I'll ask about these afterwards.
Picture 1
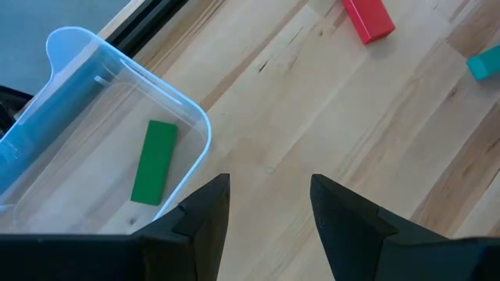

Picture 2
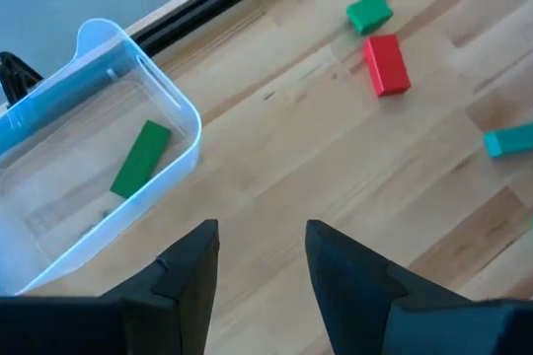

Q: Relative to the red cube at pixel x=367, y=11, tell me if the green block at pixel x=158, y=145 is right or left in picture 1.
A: left
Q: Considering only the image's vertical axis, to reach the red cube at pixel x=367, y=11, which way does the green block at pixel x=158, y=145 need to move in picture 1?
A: up
